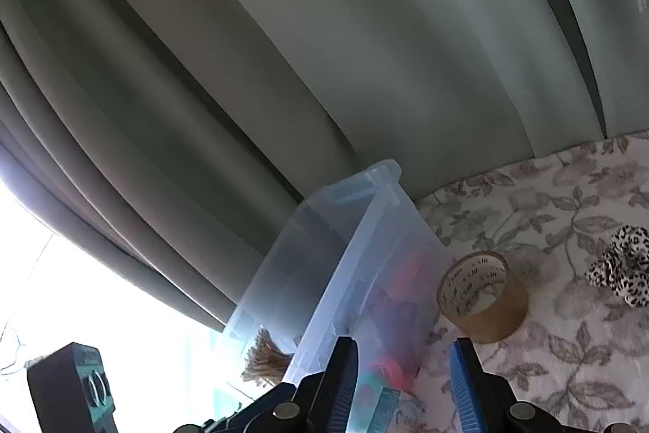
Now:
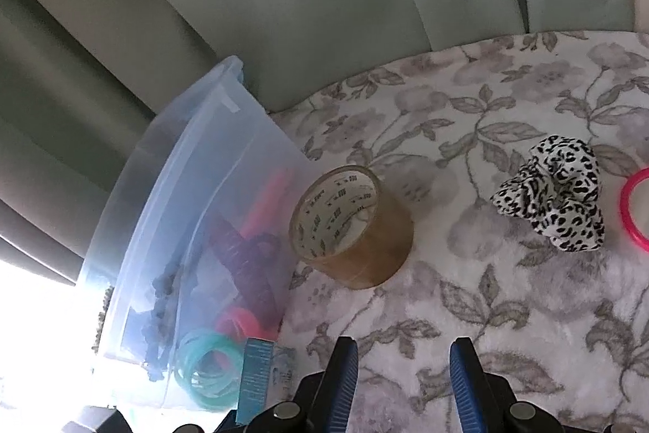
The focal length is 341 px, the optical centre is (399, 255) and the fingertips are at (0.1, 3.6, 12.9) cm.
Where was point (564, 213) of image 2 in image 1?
[632, 279]
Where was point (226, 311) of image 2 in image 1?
[378, 356]
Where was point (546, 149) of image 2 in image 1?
[620, 236]
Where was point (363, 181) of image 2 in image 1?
[493, 262]
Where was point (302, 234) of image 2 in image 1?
[445, 301]
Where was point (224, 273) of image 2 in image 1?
[373, 329]
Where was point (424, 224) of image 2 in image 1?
[536, 295]
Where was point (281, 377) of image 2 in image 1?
[405, 420]
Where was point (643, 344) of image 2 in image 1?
out of view
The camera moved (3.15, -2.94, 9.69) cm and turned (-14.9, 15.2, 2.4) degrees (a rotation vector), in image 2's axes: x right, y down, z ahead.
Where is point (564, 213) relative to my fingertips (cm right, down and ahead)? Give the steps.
Same point in image 1: (632, 279)
Lens distortion: too large to triangulate
Estimated depth ≈ 17.6 cm
Right of the camera ≈ 9.3 cm
Down from the camera ≈ -2.3 cm
From the fingertips = (right, down, depth) − fingertips = (9.3, -2.3, 17.6) − (0.1, 3.6, 12.9) = (9.2, -5.9, 4.7) cm
Between the fingers? no
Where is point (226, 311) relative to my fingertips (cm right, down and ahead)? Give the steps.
Same point in image 1: (378, 356)
Lens distortion: too large to triangulate
Estimated depth ≈ 24.5 cm
Right of the camera ≈ -13.8 cm
Down from the camera ≈ 4.5 cm
From the fingertips = (right, down, depth) − fingertips = (-13.8, 4.5, 24.5) − (0.1, 3.6, 12.9) = (-13.9, 0.9, 11.6) cm
Between the fingers? no
